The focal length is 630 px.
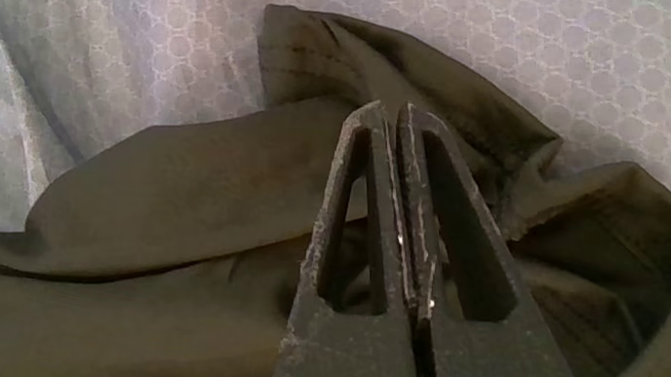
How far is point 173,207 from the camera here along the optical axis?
0.663 ft

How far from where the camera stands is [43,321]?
211mm

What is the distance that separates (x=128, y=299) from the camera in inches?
8.22

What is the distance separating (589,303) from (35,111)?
20.2 centimetres

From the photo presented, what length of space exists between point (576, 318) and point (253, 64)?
0.13 m

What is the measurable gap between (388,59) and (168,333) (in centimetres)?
11.2

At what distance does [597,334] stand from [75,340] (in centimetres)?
16.3

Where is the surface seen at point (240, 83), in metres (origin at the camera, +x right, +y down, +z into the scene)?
(-0.033, -0.037, 0.217)

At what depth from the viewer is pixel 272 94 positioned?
0.21 metres

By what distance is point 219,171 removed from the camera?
19.8 cm

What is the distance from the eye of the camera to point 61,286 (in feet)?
0.71

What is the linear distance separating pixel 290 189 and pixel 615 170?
0.10 m

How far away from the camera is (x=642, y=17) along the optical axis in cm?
18.8

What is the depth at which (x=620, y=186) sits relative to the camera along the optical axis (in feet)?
0.61

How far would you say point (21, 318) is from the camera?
213mm

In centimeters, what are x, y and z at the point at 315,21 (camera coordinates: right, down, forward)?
(-0.7, -5.5, 20.5)

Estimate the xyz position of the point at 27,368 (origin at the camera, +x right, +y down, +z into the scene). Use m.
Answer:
(-0.102, 0.059, 0.211)

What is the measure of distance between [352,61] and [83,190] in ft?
0.32
